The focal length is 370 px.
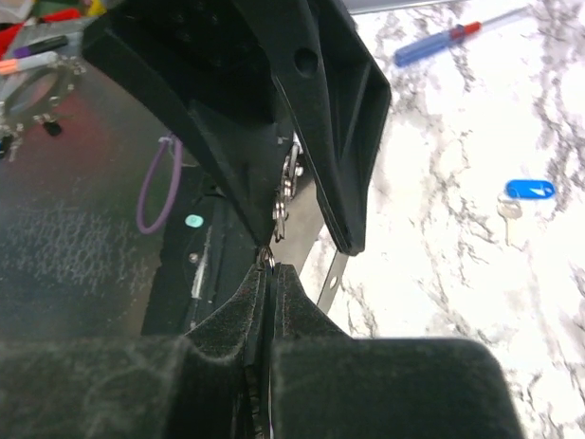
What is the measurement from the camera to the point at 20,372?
0.102 feet

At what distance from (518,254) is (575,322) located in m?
0.076

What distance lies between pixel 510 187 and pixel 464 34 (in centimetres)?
24.3

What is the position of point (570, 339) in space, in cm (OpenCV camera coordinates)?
(25.0, 10.8, 32.9)

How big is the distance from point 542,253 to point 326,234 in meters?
0.220

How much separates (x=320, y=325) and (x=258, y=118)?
125 millimetres

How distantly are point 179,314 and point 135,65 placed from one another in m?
0.333

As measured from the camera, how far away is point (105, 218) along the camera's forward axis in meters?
0.503

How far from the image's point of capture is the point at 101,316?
1.433ft

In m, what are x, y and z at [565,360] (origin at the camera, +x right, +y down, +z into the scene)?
(0.241, 0.125, 0.322)

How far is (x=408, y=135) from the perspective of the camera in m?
0.464

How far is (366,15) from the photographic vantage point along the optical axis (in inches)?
22.99

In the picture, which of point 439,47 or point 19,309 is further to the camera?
point 439,47

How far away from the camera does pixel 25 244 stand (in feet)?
1.684

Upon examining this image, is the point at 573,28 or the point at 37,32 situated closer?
the point at 573,28

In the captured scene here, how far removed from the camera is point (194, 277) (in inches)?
17.09

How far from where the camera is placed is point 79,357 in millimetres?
32

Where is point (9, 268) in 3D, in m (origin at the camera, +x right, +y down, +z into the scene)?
(-0.386, 0.067, 0.499)

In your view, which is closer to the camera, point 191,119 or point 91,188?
point 191,119

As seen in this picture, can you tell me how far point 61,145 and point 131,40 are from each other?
561 mm

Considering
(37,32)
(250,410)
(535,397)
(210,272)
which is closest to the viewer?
(250,410)

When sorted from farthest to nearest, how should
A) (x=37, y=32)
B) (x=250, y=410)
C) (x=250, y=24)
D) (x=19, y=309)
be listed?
1. (x=37, y=32)
2. (x=19, y=309)
3. (x=250, y=24)
4. (x=250, y=410)

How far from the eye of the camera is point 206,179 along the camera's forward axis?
495mm
